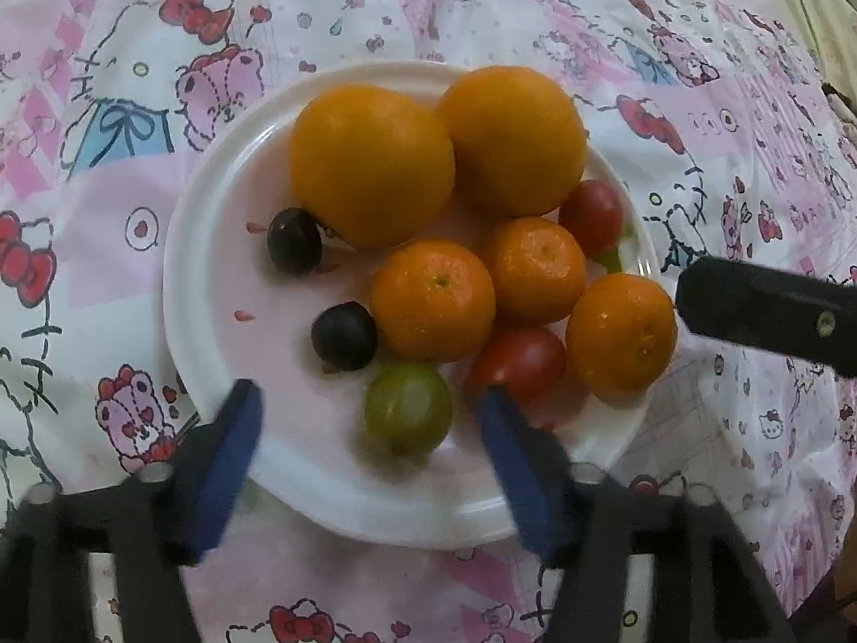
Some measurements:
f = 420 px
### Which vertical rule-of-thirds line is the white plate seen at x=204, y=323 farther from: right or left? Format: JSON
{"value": "right"}

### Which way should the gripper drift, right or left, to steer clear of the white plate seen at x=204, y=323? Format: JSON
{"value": "right"}

